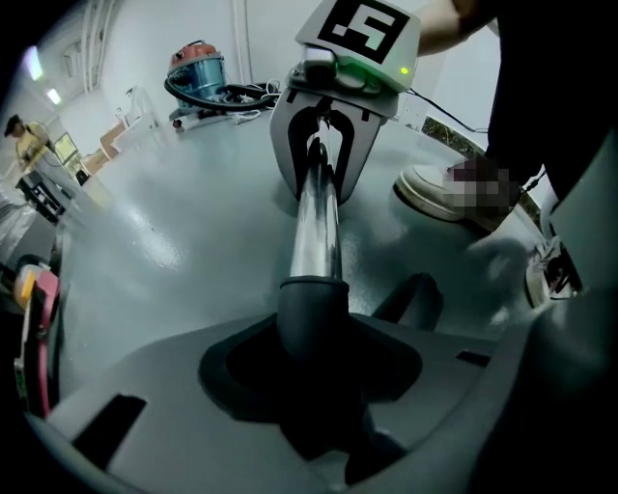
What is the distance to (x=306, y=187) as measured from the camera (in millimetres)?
118

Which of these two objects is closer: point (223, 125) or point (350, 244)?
point (350, 244)

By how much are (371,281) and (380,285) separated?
11 mm

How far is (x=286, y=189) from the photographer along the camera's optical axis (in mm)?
204

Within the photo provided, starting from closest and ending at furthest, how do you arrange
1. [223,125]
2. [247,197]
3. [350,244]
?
1. [350,244]
2. [247,197]
3. [223,125]

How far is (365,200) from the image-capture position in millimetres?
202

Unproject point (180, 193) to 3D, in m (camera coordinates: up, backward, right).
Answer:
(0.089, -0.201, -0.231)

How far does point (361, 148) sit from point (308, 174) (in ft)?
0.181

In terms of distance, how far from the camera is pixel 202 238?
15.5 centimetres

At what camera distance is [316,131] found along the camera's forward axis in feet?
0.517

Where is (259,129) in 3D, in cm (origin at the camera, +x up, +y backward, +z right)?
(34.0, -35.6, -15.0)

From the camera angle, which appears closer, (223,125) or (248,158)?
(248,158)

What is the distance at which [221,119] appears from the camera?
0.474m

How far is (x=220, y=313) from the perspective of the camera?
0.375ft

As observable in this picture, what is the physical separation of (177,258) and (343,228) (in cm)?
20.6

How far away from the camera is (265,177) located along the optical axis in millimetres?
221

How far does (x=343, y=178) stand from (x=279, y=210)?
0.090 metres
